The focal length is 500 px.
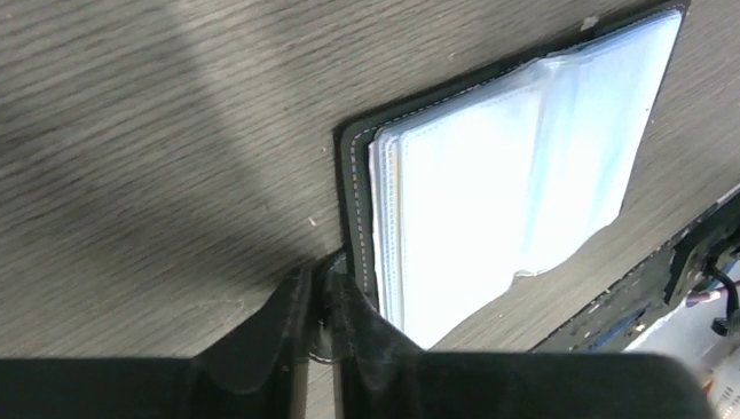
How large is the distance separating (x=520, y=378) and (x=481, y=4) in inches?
5.06

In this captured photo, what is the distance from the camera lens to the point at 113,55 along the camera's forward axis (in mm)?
89

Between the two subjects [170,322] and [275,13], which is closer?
[275,13]

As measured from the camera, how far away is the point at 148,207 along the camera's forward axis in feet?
0.354

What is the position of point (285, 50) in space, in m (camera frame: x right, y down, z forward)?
(-0.019, -0.036, 0.111)

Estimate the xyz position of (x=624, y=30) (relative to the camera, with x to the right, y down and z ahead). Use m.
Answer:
(0.088, -0.062, 0.181)

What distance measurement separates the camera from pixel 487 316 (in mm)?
242

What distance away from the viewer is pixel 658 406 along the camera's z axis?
34mm

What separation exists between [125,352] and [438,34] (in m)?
0.118

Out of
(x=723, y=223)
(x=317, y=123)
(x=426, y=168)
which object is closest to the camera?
(x=317, y=123)

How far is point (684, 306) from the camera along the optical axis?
0.460 m

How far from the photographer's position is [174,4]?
0.092 m

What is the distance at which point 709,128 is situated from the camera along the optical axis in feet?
0.966

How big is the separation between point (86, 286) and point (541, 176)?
15.5 centimetres

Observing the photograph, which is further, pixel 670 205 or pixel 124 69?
pixel 670 205

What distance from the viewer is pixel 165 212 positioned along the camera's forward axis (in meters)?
0.111

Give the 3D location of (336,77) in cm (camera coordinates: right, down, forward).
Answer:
(-0.9, -3.3, 12.3)

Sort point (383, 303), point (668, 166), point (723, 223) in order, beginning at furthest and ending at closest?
1. point (723, 223)
2. point (668, 166)
3. point (383, 303)

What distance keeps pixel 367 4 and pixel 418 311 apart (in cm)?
10.8

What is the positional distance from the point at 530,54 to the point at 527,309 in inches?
5.85

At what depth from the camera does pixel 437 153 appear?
146 mm

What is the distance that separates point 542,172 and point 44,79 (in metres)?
0.160
